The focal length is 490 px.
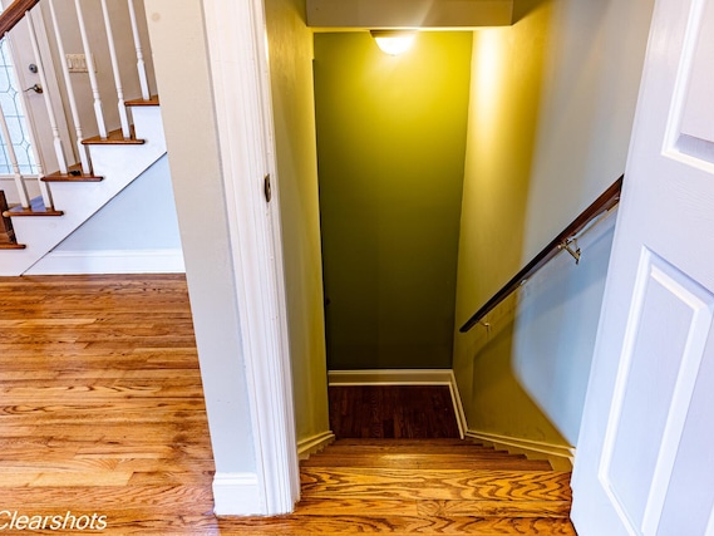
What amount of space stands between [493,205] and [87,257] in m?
2.46

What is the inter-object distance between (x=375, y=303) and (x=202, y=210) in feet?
9.51

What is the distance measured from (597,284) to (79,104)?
3.64 metres

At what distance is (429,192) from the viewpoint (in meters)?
3.59

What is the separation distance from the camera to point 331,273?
12.6 feet

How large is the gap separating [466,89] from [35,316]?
2914 millimetres

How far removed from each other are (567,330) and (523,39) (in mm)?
1266

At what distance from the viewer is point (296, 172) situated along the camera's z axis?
183cm

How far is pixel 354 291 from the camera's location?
3894mm

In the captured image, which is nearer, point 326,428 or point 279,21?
point 279,21

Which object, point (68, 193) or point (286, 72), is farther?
point (68, 193)

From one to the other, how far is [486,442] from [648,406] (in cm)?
183

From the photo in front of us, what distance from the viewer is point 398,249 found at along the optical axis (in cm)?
376

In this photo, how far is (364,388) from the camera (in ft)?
13.3

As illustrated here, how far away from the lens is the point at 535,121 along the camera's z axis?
1.95 meters

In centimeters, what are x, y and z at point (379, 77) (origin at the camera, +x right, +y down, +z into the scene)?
(15, -129, 331)

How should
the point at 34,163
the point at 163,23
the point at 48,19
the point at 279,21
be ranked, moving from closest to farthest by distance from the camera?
the point at 163,23 → the point at 279,21 → the point at 48,19 → the point at 34,163

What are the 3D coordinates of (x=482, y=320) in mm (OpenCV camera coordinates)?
(744, 312, 2886)

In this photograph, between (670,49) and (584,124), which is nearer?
(670,49)

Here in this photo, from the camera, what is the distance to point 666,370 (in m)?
0.89

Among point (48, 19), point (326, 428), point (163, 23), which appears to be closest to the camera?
point (163, 23)

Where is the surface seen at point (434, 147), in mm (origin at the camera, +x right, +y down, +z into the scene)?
(553, -854, 3464)

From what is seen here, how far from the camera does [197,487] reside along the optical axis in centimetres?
149
